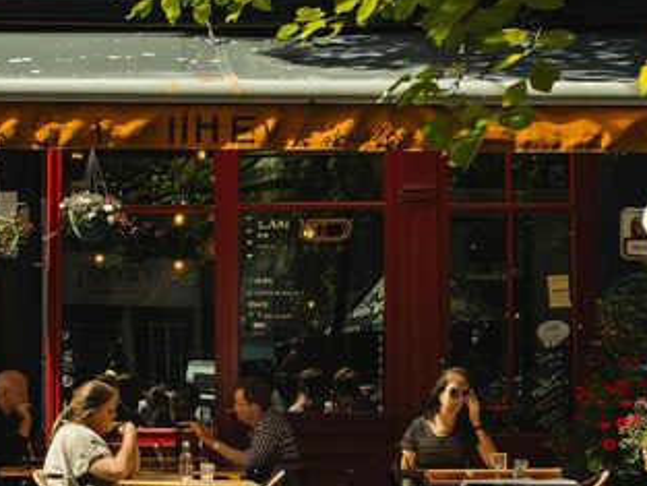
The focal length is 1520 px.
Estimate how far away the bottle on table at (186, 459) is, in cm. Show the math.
Edges: (187, 439), (186, 480)
Real span ≈ 23.8 cm
Apparent span = √((187 − 186)² + (480 − 439)²) = 41 px
Depth = focal length × real span / apparent span = 1520 × 23.8 / 41 = 882.3 cm
